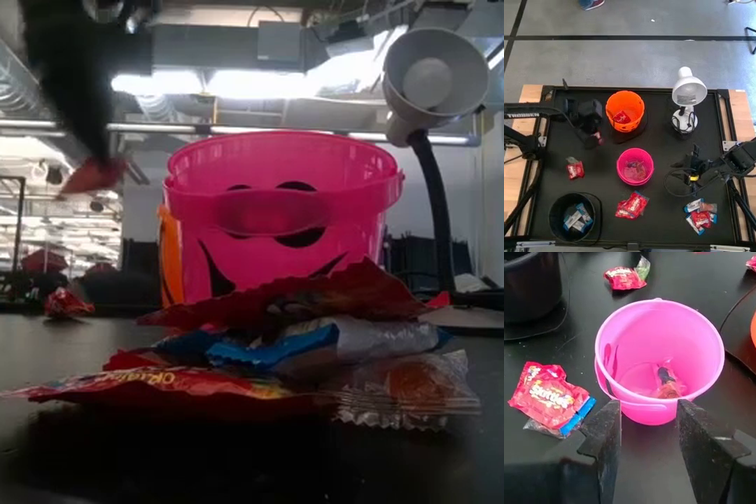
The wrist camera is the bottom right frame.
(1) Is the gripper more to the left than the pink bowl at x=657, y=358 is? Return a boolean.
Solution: True
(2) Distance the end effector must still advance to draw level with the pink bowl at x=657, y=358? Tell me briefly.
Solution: Approx. 10 inches.
